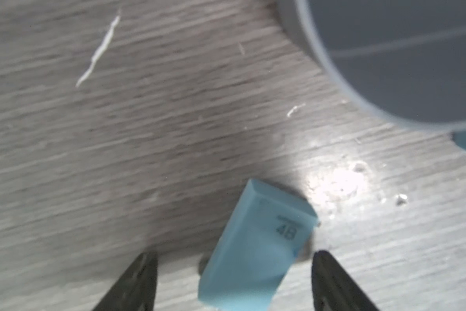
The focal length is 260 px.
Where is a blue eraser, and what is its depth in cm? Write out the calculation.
Position in the image: (273, 220)
Endpoints: (222, 235), (288, 268)
Size in the image = sqrt((288 - 222)^2 + (268 - 235)^2) = 74 px
Physical size ≈ 2.4 cm
Depth = focal length * physical size / size in the image = 260 * 2.4 / 74 = 8.4 cm
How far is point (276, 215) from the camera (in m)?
0.08
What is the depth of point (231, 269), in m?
0.09
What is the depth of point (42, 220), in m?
0.09
